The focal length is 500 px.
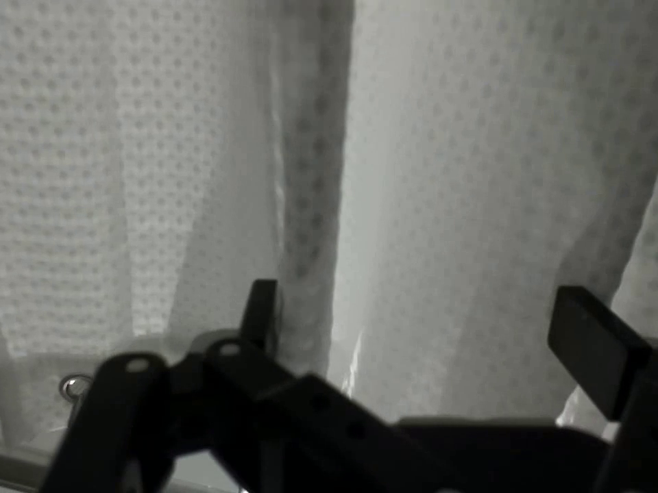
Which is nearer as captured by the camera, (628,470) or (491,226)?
(628,470)

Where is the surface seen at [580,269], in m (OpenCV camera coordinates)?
(0.081, 0.007, 0.162)

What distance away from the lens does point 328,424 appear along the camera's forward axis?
8.4 centimetres

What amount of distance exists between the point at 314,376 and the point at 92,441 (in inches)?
1.56

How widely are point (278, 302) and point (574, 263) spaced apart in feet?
0.313

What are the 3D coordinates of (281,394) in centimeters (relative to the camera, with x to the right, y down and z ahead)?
(-0.9, 2.7, 9.1)

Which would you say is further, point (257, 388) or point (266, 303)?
point (266, 303)

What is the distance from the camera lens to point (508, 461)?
0.280ft

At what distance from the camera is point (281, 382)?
100 millimetres

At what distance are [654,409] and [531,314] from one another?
0.268 feet

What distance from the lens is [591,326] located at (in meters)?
0.138

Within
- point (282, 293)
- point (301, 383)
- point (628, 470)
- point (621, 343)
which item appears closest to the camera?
point (628, 470)

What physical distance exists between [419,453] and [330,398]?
0.067ft

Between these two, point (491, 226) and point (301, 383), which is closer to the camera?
point (301, 383)

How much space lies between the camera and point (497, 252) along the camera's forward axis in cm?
17.1

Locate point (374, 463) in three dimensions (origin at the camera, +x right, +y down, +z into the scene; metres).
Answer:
(0.007, 0.032, 0.074)

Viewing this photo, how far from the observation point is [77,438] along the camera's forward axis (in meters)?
0.085

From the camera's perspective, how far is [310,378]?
96mm

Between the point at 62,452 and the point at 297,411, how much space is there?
0.039 metres

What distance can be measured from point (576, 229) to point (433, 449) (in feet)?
0.339

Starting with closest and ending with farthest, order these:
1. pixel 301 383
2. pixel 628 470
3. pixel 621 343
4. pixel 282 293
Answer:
pixel 628 470
pixel 301 383
pixel 621 343
pixel 282 293

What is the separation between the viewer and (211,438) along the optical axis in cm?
11.4

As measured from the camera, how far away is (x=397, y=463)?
73mm
